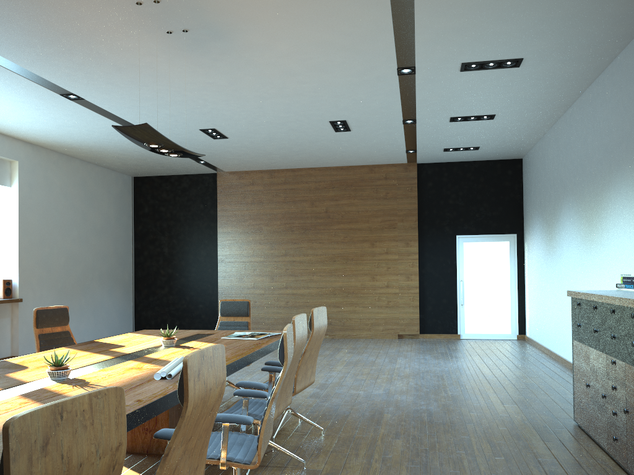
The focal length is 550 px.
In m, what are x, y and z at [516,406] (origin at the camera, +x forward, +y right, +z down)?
(5.76, 2.09, 1.51)

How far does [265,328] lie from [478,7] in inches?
337

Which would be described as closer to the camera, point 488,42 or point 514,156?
point 488,42

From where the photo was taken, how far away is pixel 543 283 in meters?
9.51

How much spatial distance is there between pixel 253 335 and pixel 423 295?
681 cm

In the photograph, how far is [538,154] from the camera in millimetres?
9746

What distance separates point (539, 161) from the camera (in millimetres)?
9704

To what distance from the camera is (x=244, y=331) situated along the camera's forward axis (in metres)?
5.93

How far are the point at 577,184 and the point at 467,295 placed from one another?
4398 millimetres

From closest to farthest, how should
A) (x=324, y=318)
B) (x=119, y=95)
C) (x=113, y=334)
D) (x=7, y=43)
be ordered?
1. (x=324, y=318)
2. (x=7, y=43)
3. (x=119, y=95)
4. (x=113, y=334)

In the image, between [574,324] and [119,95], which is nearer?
[574,324]

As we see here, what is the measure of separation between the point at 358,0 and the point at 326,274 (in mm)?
7644

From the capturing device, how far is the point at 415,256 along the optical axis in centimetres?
1152

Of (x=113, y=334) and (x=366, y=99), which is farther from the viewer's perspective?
(x=113, y=334)

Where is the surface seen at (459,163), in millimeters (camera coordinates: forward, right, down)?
(11479, 2974, -2079)

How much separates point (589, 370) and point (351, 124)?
521 centimetres

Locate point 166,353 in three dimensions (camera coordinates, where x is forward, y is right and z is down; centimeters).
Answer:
(438, -121, 73)

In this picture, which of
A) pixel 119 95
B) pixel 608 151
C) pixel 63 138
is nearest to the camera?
pixel 608 151

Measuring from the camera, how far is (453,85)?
6.74m

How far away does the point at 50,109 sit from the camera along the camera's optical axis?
7515 mm

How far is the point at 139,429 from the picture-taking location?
4.39 m

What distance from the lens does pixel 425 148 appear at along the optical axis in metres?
10.2

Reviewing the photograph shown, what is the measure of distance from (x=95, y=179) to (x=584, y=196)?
9.15m
